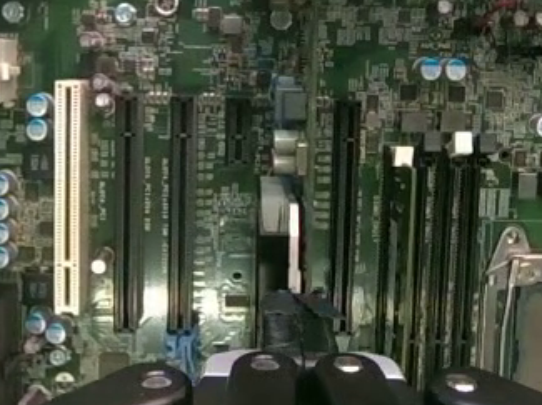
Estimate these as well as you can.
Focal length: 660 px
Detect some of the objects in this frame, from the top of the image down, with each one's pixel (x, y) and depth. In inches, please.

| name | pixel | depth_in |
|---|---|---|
| blue capacitor | [456, 69] | 9.6 |
| white PCI slot | [72, 99] | 9.3 |
| black memory slot | [129, 127] | 9.5 |
| black memory slot | [346, 134] | 9.8 |
| black memory slot | [239, 137] | 9.7 |
| black memory slot | [180, 212] | 9.9 |
| black memory slot | [439, 225] | 10.0 |

